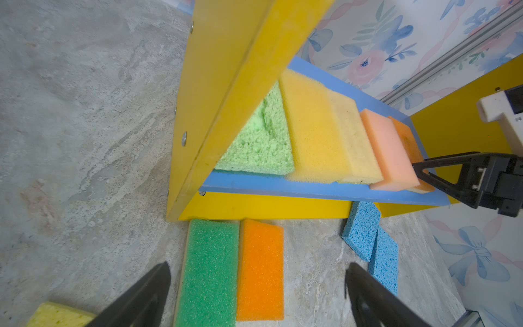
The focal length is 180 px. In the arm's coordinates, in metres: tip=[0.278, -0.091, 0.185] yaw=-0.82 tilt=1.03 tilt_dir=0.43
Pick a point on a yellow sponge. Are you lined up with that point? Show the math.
Yellow sponge: pixel (51, 314)
Spot straight below the gripper: (193, 273)
Gap right in the image ≈ -0.114 m
Gap up in the image ≈ -0.028 m
Image right, in the arm's axes = (cos(yaw), sin(yaw)) = (cos(-0.82), sin(-0.82)) = (0.682, -0.731)
Image up, in the arm's axes = (-sin(yaw), cos(yaw)) = (0.731, 0.682)
Move = gap right * image right + gap up * image up = -0.114 * (0.682, -0.731) + (-0.028) * (0.731, 0.682) = (-0.098, 0.064) m
Goal = tip + move = (0.278, -0.091) + (-0.098, 0.064) = (0.180, -0.027) m
Distance to move = sqrt((-0.098)^2 + 0.064^2) = 0.117 m
Lined up (within 0.02 m)? 0.117 >= 0.02, so no
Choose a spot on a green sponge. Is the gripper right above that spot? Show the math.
Green sponge: pixel (206, 303)
Spot straight below the gripper: (193, 273)
Gap right in the image ≈ 0.019 m
Gap up in the image ≈ -0.030 m
Image right, in the arm's axes = (cos(yaw), sin(yaw)) = (cos(-0.82), sin(-0.82)) = (0.682, -0.731)
Image up, in the arm's axes = (-sin(yaw), cos(yaw)) = (0.731, 0.682)
Move = gap right * image right + gap up * image up = 0.019 * (0.682, -0.731) + (-0.030) * (0.731, 0.682) = (-0.009, -0.034) m
Goal = tip + move = (0.278, -0.091) + (-0.009, -0.034) = (0.269, -0.125) m
Distance to move = sqrt((-0.009)^2 + (-0.034)^2) = 0.035 m
Lined up (within 0.02 m)? 0.035 >= 0.02, so no
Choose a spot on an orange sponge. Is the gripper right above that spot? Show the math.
Orange sponge: pixel (260, 265)
Spot straight below the gripper: (193, 273)
Gap right in the image ≈ 0.091 m
Gap up in the image ≈ 0.008 m
Image right, in the arm's axes = (cos(yaw), sin(yaw)) = (cos(-0.82), sin(-0.82)) = (0.682, -0.731)
Image up, in the arm's axes = (-sin(yaw), cos(yaw)) = (0.731, 0.682)
Move = gap right * image right + gap up * image up = 0.091 * (0.682, -0.731) + 0.008 * (0.731, 0.682) = (0.068, -0.061) m
Goal = tip + move = (0.278, -0.091) + (0.068, -0.061) = (0.346, -0.152) m
Distance to move = sqrt(0.068^2 + (-0.061)^2) = 0.091 m
Lined up (within 0.02 m)? 0.091 >= 0.02, so no
